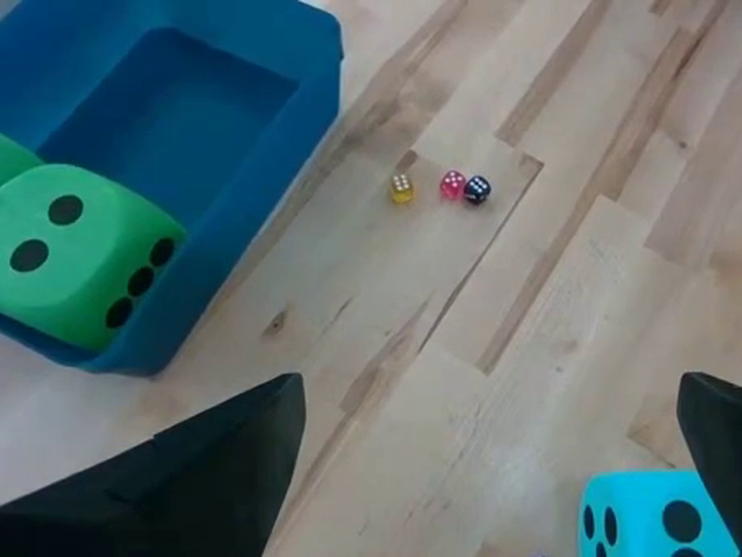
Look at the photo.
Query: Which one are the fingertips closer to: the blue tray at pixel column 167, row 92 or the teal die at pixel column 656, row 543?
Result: The teal die.
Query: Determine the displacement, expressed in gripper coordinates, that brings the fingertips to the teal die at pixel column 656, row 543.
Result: 7.8 cm to the right; 11.7 cm down; 7.7 cm forward.
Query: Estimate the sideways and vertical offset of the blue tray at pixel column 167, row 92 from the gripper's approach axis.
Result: 21.5 cm to the left; 6.6 cm up.
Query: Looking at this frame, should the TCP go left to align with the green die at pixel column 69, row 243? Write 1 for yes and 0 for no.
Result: 1
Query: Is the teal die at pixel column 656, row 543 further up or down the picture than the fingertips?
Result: Down.
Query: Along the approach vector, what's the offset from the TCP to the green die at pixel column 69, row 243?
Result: 15.0 cm.
